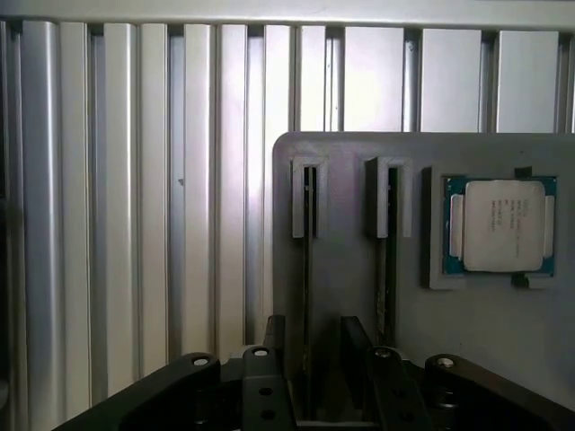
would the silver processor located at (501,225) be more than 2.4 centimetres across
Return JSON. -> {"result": true}
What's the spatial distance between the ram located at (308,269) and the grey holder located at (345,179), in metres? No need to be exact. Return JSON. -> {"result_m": 0.05}
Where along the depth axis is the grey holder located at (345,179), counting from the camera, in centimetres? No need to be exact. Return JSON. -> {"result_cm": 17}
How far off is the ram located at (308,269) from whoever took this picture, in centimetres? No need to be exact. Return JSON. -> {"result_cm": 17}
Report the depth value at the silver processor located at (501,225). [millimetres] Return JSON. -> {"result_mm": 161}
